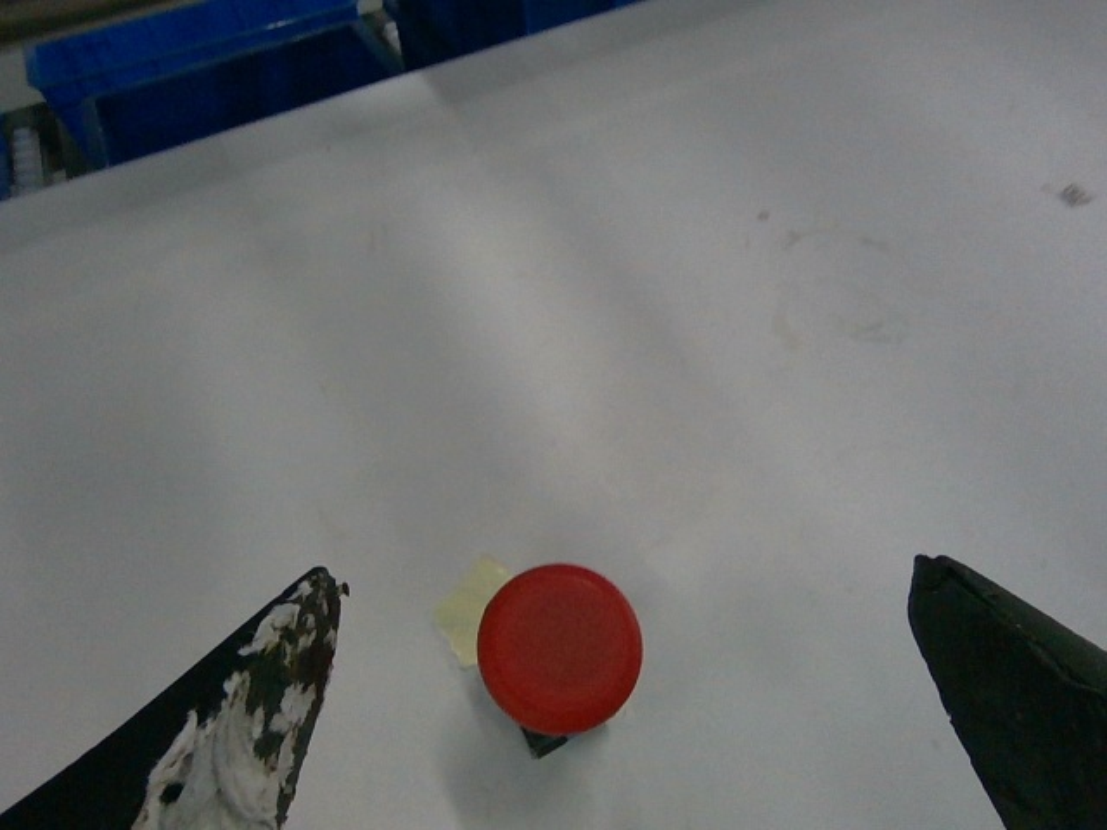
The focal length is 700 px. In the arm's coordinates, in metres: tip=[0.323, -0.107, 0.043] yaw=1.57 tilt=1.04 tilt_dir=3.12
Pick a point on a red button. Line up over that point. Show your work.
Red button: pixel (557, 647)
Going straight down, the gripper lands at: (604, 673)
Gap right in the picture ≈ -0.010 m
Gap up in the picture ≈ 0.006 m
Picture right, in the arm's axes = (cos(yaw), sin(yaw)) = (cos(1.57), sin(1.57)) = (0.001, 1.000)
Picture up, in the arm's axes = (-sin(yaw), cos(yaw)) = (-1.000, 0.001)
Move = gap right × picture right + gap up × picture up = -0.010 × (0.001, 1.000) + 0.006 × (-1.000, 0.001) = (-0.006, -0.010) m
New position = tip + move = (0.323, -0.107) + (-0.006, -0.010) = (0.317, -0.117) m
Length of the move = √((-0.006)² + (-0.010)²) = 0.012 m
Lined up to begin with (within 0.02 m)? 0.012 < 0.02, so yes
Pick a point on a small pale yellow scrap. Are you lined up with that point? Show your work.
Small pale yellow scrap: pixel (462, 607)
Going straight down, the gripper lands at: (604, 673)
Gap right in the picture ≈ -0.041 m
Gap up in the picture ≈ 0.034 m
Picture right, in the arm's axes = (cos(yaw), sin(yaw)) = (cos(1.57), sin(1.57)) = (0.001, 1.000)
Picture up, in the arm's axes = (-sin(yaw), cos(yaw)) = (-1.000, 0.001)
Move = gap right × picture right + gap up × picture up = -0.041 × (0.001, 1.000) + 0.034 × (-1.000, 0.001) = (-0.034, -0.041) m
New position = tip + move = (0.323, -0.107) + (-0.034, -0.041) = (0.289, -0.148) m
Length of the move = √((-0.034)² + (-0.041)²) = 0.053 m
Lined up (within 0.02 m)? 0.053 ≥ 0.02, so no
